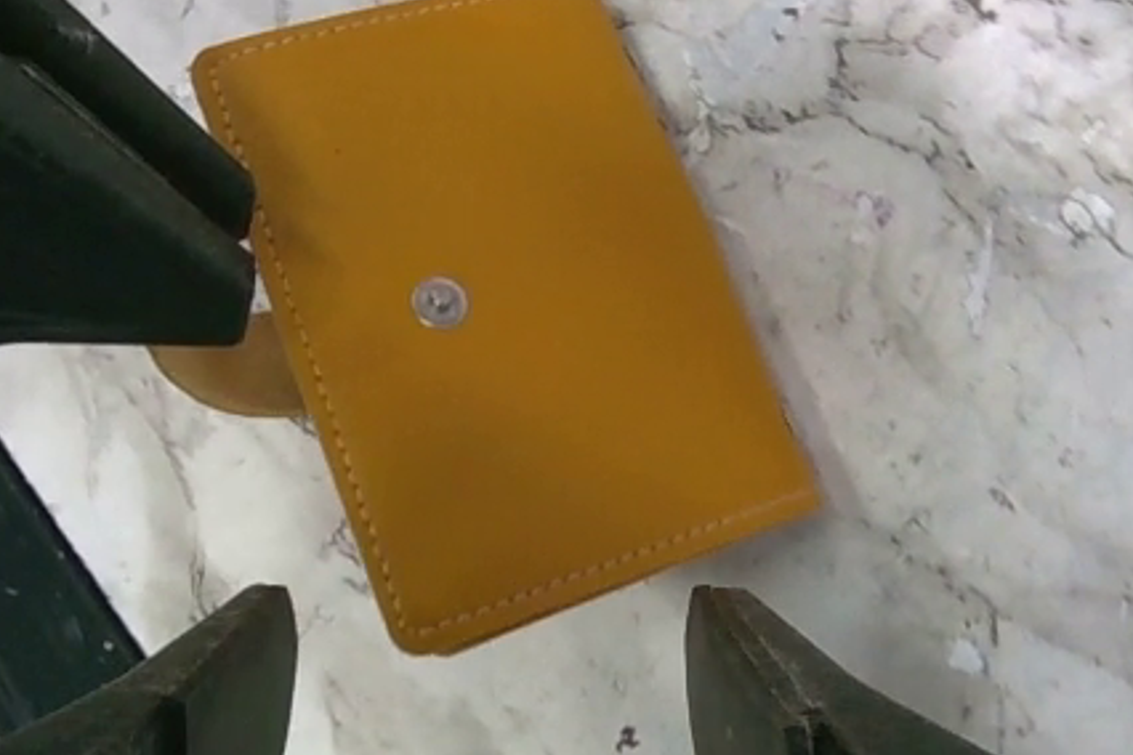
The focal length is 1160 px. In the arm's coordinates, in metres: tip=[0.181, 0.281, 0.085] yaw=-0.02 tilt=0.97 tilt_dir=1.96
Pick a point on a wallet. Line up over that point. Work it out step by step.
Wallet: at (509, 349)
Going straight down, the gripper lands at: (596, 582)
Error right in the picture ≈ -0.016 m
Error up in the picture ≈ 0.036 m
Picture right, in the arm's axes = (cos(yaw), sin(yaw)) = (cos(-0.02), sin(-0.02)) = (1.000, -0.020)
Picture up, in the arm's axes = (-sin(yaw), cos(yaw)) = (0.020, 1.000)
Move = error right × picture right + error up × picture up = -0.016 × (1.000, -0.020) + 0.036 × (0.020, 1.000) = (-0.015, 0.036) m
New position = tip + move = (0.181, 0.281) + (-0.015, 0.036) = (0.166, 0.317) m
Distance to move = √((-0.015)² + 0.036²) = 0.039 m
Lined up to begin with (within 0.02 m)? 0.039 ≥ 0.02, so no
